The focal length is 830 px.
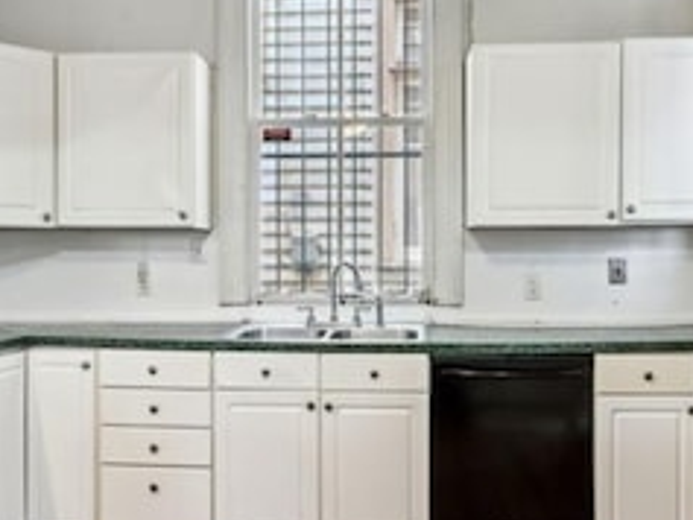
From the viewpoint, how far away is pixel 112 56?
137 inches

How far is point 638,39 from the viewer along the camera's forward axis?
3.36 meters

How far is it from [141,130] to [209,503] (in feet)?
5.09

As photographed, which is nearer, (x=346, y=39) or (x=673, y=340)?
(x=673, y=340)

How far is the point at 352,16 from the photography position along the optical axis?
3758 millimetres

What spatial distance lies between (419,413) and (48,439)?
4.68 ft

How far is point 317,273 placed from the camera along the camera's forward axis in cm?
378

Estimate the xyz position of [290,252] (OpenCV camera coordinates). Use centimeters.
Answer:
(-25, -3, 379)

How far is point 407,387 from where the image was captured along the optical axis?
10.1 feet

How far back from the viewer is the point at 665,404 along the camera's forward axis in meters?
3.03

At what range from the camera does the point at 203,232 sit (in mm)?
3720

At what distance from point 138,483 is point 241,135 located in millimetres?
1550

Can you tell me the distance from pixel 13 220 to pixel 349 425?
64.3 inches

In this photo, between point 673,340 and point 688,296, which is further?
point 688,296

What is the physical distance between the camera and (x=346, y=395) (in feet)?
10.2

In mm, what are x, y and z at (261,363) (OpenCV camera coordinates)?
(-321, 392, 3137)

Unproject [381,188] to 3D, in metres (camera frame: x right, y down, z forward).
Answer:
(0.16, -0.33, 3.76)

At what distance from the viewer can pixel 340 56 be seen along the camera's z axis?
3769mm

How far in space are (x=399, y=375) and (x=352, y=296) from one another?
71cm

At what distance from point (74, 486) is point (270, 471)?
759 millimetres
